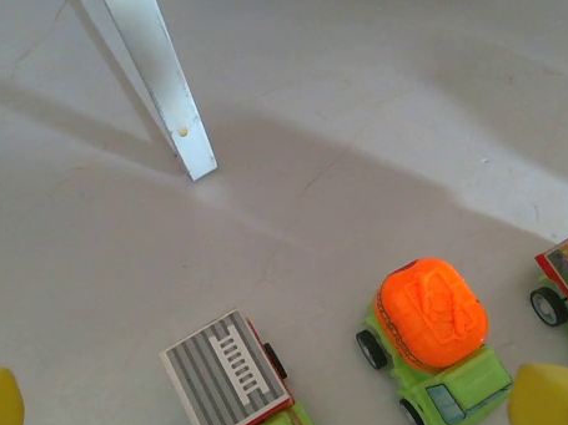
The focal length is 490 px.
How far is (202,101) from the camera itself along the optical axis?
0.21 m

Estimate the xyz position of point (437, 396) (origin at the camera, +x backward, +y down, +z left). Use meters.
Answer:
(-0.138, 0.051, -0.042)

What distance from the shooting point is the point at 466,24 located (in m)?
0.22

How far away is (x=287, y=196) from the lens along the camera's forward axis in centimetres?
19.2

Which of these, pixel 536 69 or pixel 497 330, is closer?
pixel 497 330

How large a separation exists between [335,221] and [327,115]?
1.89 inches

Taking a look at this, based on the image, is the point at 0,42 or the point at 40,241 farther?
the point at 0,42

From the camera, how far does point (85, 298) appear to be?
7.03 inches

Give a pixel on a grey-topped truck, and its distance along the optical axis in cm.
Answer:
(244, 404), 12.8 cm

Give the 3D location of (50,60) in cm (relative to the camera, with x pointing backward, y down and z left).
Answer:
(-22.5, -7.2, 11.1)

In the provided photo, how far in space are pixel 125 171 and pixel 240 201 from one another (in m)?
0.05

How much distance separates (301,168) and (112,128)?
8.4 cm

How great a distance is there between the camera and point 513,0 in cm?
22.8

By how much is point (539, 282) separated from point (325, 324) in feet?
0.25

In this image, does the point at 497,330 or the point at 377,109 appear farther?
the point at 377,109

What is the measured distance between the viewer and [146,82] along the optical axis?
0.14m

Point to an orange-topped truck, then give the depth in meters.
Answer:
(433, 328), 0.135 meters

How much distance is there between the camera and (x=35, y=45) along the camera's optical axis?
23.0 centimetres

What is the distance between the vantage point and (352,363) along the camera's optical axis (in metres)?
0.17
